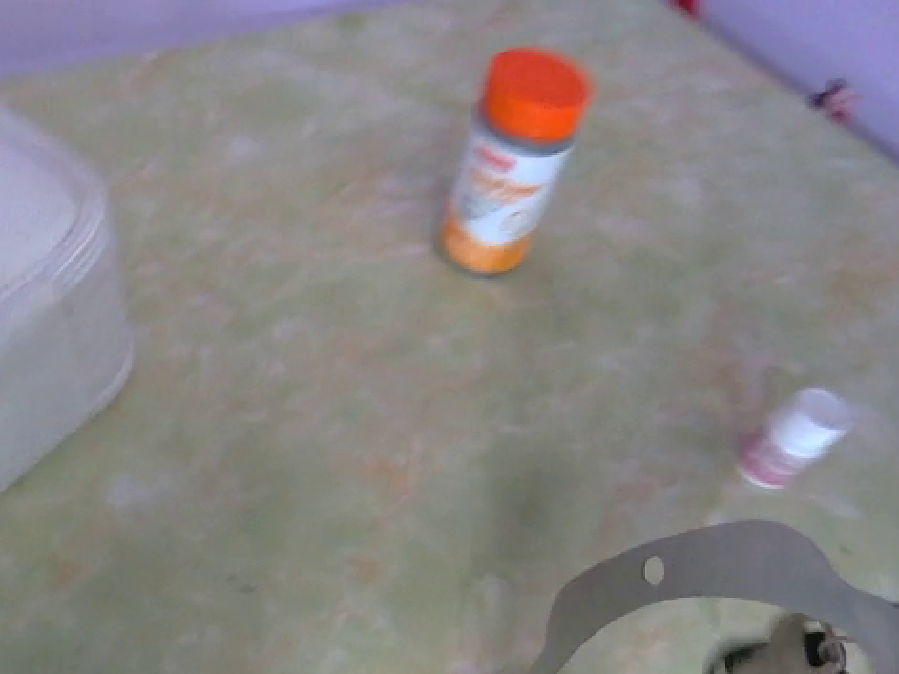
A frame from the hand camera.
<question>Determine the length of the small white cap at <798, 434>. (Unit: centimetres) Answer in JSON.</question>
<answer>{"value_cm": 5.7}</answer>
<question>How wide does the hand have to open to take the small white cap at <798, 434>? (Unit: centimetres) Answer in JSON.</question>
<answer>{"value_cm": 2.9}</answer>
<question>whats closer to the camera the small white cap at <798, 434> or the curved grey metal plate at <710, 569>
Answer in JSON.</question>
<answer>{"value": "curved grey metal plate"}</answer>
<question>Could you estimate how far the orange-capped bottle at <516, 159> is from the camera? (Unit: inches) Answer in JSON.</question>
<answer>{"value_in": 14.4}</answer>
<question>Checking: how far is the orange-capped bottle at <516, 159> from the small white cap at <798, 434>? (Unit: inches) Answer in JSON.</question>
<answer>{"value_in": 7.4}</answer>
